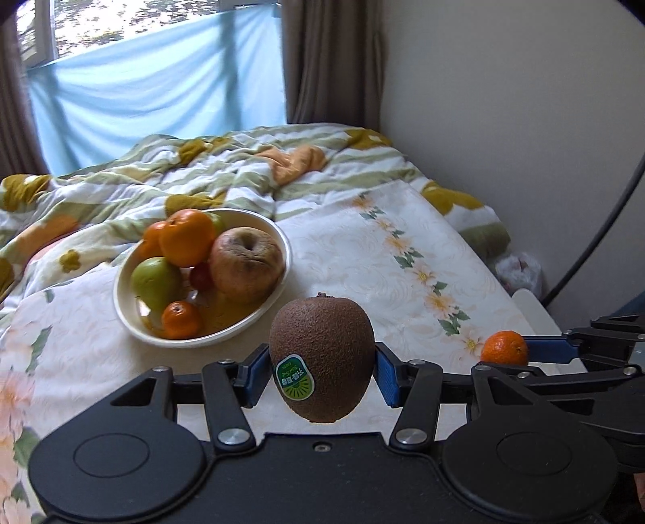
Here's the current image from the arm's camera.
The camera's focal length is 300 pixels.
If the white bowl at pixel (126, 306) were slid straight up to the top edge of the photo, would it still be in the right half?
no

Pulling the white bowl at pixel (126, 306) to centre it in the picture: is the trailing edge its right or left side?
left

